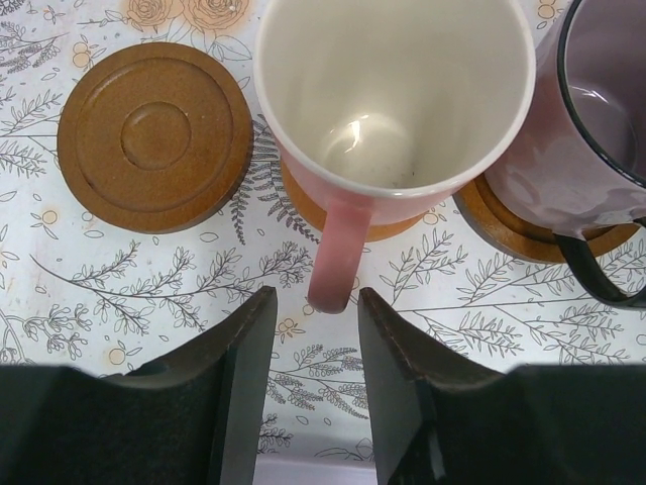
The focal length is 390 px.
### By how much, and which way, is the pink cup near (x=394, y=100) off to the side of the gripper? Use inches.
right 1.4in

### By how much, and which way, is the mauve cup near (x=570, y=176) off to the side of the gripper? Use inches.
right 3.6in

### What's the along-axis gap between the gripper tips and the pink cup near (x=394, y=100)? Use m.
0.089m

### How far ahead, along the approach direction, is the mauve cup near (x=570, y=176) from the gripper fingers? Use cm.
2.6cm

